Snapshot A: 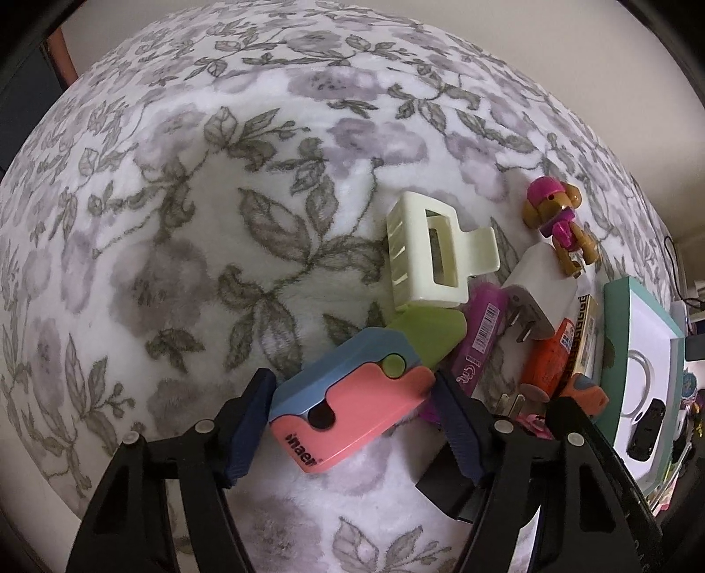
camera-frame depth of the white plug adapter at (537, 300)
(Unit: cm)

12.0 centimeters

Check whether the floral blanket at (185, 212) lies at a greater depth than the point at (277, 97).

No

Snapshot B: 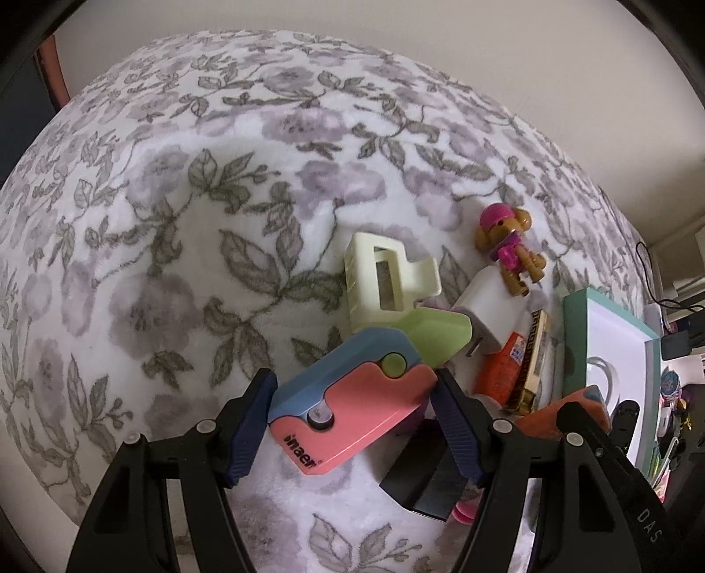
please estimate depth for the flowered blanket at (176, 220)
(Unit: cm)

15.7 centimeters

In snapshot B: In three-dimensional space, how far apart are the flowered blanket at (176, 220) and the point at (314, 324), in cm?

12.6 centimeters

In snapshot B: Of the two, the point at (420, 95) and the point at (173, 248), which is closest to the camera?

The point at (173, 248)

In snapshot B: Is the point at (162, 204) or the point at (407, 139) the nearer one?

The point at (162, 204)

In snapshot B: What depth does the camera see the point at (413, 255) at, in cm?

18.3 centimeters

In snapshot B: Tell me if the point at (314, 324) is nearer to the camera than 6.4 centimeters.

No

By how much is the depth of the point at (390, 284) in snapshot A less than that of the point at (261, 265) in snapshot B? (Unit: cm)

2.3 centimeters

